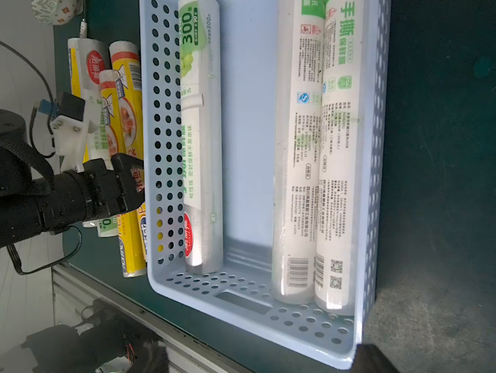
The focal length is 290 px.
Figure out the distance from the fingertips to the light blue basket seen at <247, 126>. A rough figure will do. 29 cm.
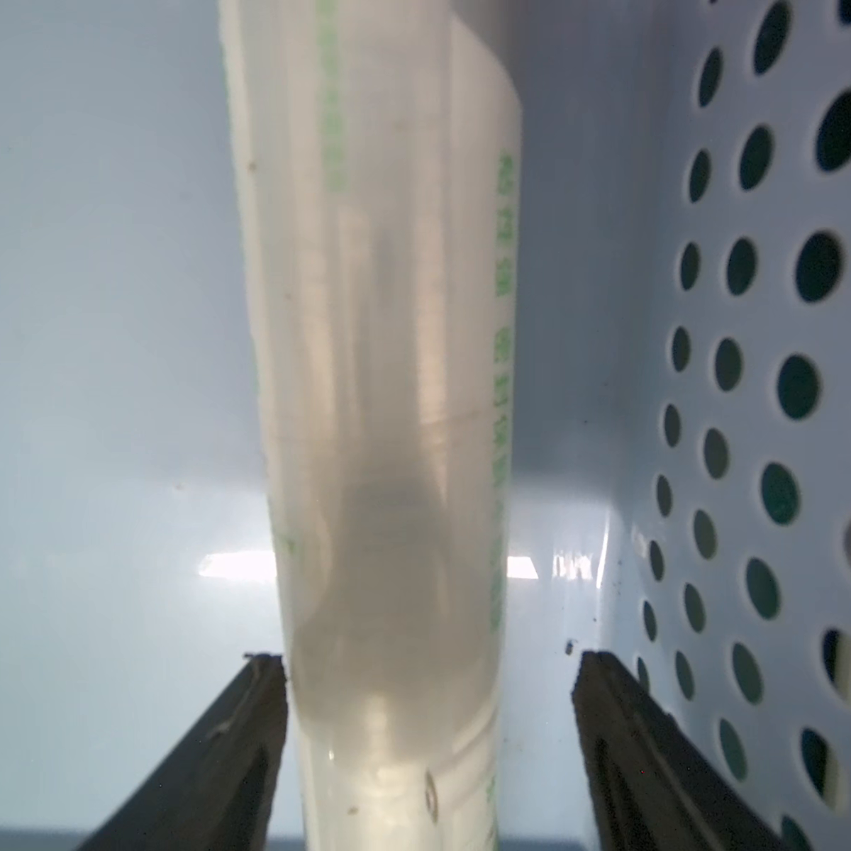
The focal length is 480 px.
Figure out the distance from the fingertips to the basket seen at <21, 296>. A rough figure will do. 13 cm.
